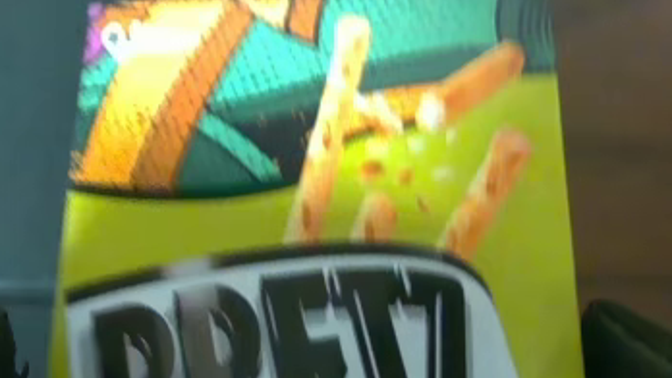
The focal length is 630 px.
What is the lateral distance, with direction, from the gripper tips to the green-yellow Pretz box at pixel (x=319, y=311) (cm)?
0.5 cm to the right.
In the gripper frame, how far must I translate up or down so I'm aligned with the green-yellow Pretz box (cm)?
1.0 cm up.
